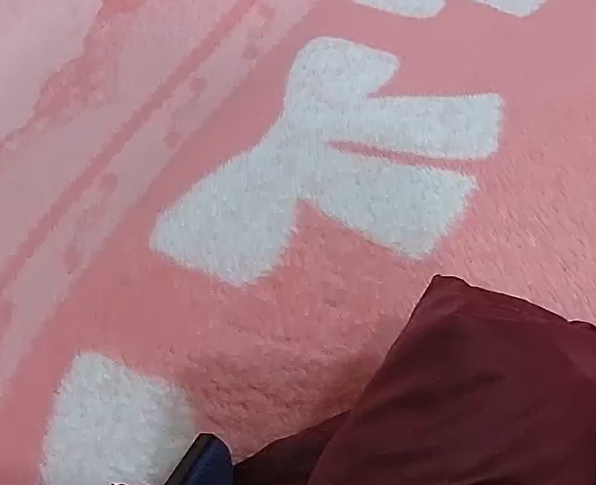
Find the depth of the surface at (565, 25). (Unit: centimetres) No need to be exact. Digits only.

22

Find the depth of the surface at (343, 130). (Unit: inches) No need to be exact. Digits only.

7

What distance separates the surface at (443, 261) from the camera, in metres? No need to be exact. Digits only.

0.14

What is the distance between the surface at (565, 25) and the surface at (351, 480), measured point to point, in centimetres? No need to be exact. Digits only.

22

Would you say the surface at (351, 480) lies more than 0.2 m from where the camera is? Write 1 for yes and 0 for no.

0

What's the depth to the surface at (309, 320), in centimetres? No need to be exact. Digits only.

14

